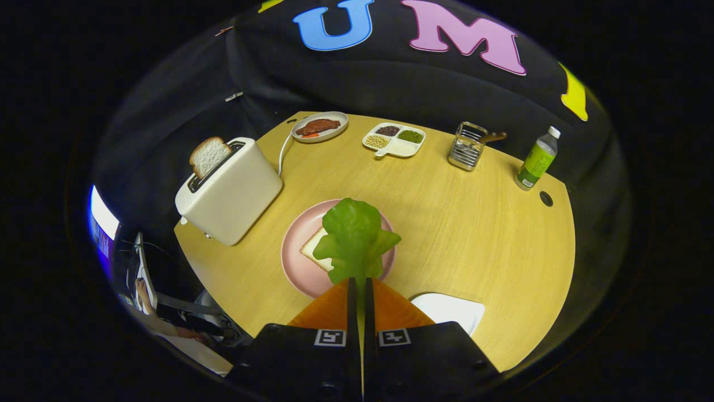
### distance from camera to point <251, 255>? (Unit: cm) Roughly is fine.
around 33cm

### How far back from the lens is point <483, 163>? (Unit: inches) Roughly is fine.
around 16in

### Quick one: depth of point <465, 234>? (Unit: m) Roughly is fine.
around 0.30m

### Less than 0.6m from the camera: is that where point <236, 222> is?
yes

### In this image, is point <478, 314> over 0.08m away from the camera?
yes

